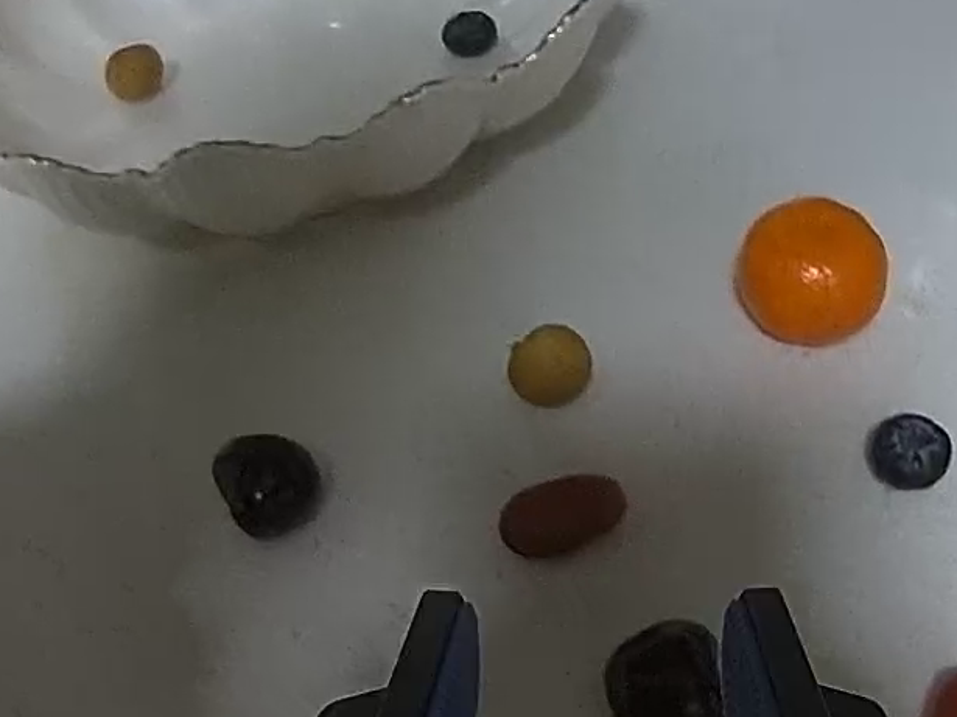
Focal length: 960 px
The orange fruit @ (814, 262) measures 4.3 centimetres across.
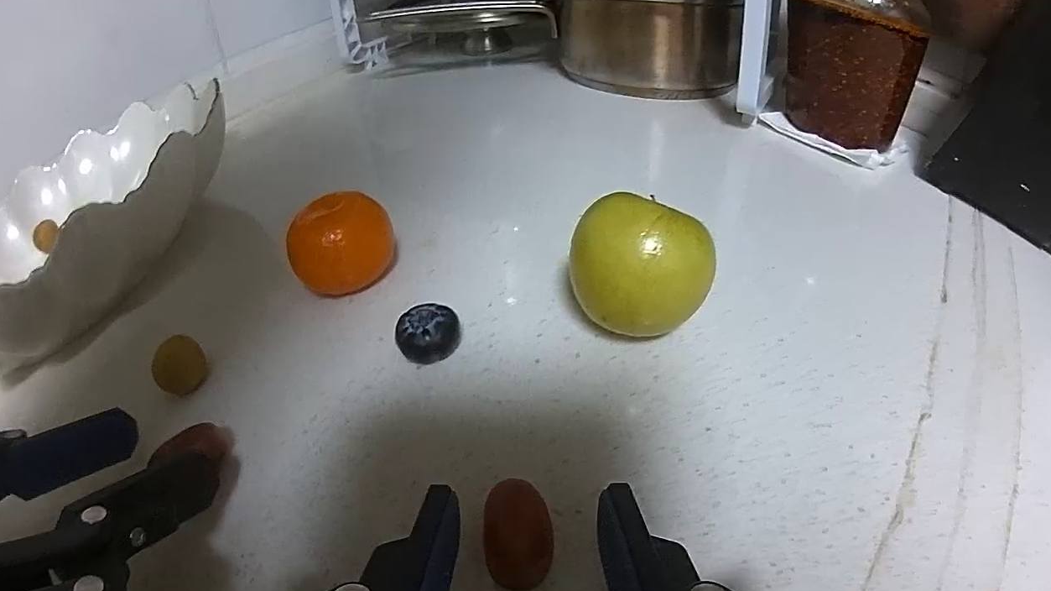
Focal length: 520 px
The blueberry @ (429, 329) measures 2.2 centimetres across.
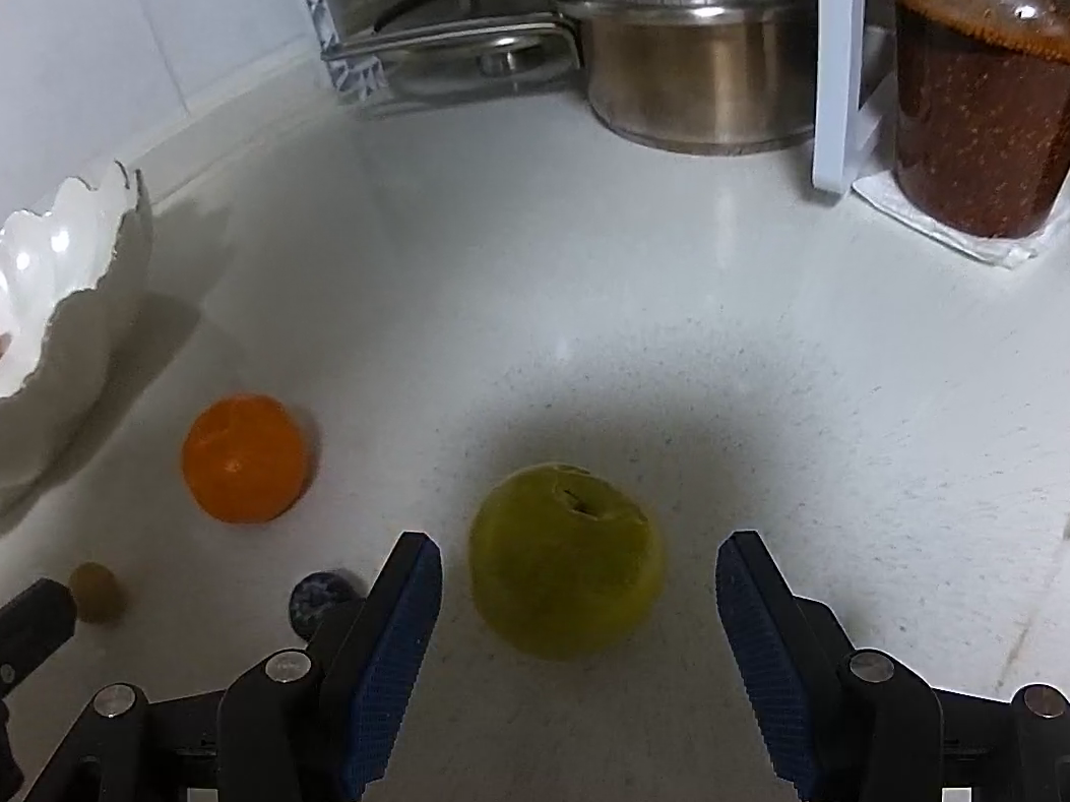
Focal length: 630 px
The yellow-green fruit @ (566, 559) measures 4.4 centimetres across.
